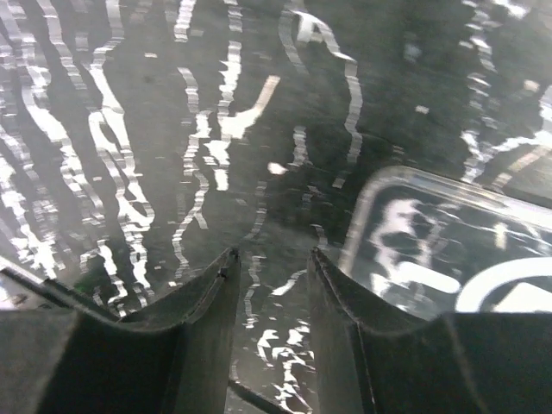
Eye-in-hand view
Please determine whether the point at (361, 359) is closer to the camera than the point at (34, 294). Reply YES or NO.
YES
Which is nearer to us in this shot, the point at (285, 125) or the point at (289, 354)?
the point at (285, 125)
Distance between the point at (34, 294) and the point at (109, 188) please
approximately 9.7 inches
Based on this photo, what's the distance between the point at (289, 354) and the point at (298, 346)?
approximately 0.6 inches
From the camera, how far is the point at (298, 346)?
approximately 8.2 inches
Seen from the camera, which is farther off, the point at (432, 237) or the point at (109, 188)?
the point at (109, 188)
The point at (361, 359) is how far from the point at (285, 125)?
approximately 4.0 inches
